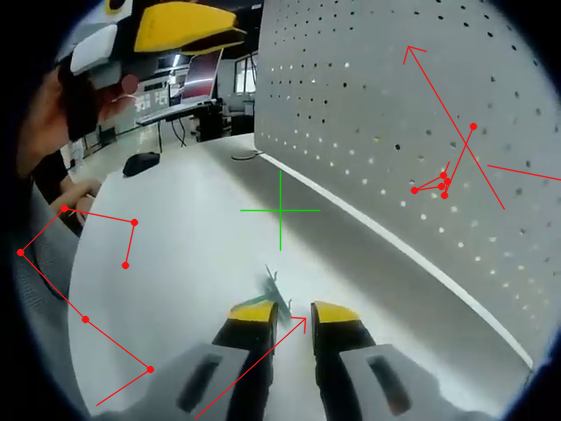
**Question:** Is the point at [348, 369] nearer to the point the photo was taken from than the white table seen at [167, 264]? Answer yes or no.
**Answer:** Yes.

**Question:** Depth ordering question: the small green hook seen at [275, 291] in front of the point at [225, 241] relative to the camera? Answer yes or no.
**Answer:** Yes.

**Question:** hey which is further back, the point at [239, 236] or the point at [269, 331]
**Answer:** The point at [239, 236] is the more distant one.

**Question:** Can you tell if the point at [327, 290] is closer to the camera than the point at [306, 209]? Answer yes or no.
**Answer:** Yes.

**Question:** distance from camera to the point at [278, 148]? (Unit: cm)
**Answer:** Roughly 31.3 centimeters from the viewpoint.

